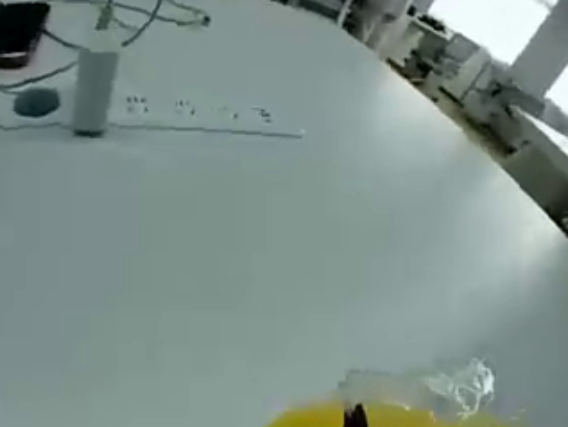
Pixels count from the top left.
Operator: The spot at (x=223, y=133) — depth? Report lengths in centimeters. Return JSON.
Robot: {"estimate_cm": 31.1}
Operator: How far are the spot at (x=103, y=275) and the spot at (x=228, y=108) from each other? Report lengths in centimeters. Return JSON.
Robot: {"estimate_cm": 21.7}
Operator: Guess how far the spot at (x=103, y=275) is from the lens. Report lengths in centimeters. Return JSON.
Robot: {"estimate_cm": 17.6}
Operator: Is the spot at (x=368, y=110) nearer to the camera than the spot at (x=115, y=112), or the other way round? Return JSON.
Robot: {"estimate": "spot at (x=115, y=112)"}
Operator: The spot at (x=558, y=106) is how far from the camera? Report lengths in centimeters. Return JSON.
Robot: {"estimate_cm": 351.5}
